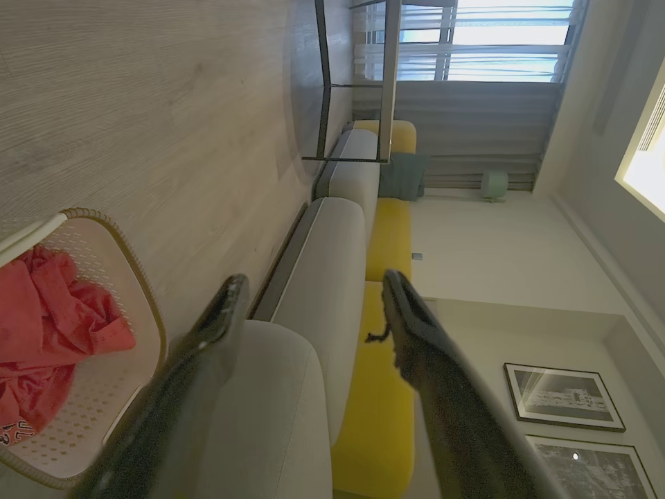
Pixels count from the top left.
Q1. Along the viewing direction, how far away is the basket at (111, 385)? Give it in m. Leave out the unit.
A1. 0.49

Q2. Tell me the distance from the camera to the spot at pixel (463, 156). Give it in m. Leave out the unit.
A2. 4.04

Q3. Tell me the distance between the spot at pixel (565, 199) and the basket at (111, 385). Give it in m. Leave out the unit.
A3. 4.57

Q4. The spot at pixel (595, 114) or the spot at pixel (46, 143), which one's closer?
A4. spot at pixel (46, 143)

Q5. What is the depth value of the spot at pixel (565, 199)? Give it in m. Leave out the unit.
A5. 3.86

